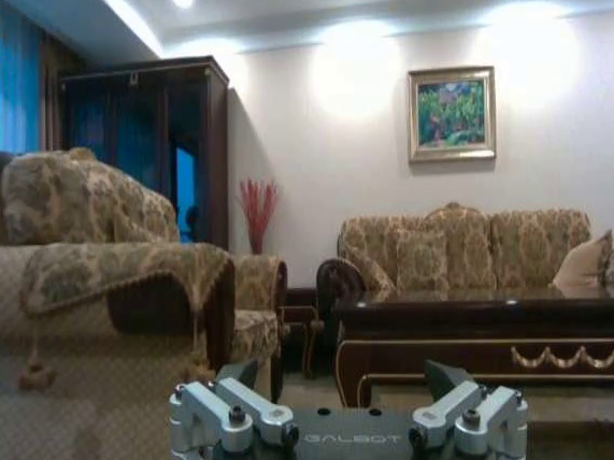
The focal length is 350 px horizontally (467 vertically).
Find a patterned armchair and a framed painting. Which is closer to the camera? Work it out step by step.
Patterned armchair: at (94, 346), depth ≈ 115.9 cm
Framed painting: at (451, 112), depth ≈ 322.9 cm
Compare the depths: 115.9 < 322.9
Answer: patterned armchair
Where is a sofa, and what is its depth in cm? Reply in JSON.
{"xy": [481, 249], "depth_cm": 285.4}
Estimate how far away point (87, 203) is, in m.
1.415
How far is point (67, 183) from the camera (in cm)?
134.4
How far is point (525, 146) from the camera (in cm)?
314.5
